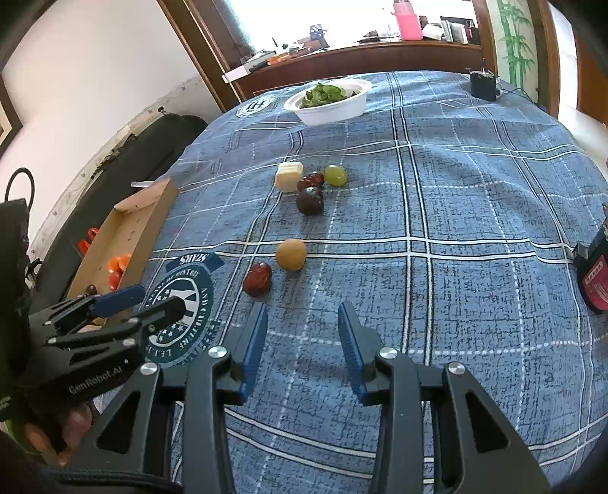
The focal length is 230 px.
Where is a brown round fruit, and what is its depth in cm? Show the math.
Pixel: (256, 282)
Opposite edges: (249, 295), (268, 264)
Span in the image = √((268 − 249)² + (295 − 264)²) = 36 px
Real span ≈ 2.9 cm
Depth = focal length × real span / span in the image = 230 × 2.9 / 36 = 18.5 cm
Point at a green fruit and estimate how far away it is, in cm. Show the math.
Pixel: (334, 174)
Opposite edges: (324, 172), (347, 178)
Span in the image = √((347 − 324)² + (178 − 172)²) = 24 px
Real span ≈ 2.5 cm
Depth = focal length × real span / span in the image = 230 × 2.5 / 24 = 24.0 cm
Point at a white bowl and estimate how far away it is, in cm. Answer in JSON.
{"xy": [351, 107], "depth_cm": 29.1}
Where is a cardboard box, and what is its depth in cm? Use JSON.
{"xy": [132, 227], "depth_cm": 37.6}
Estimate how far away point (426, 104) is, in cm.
28.4
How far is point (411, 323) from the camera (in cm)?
13.4
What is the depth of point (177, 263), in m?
0.260
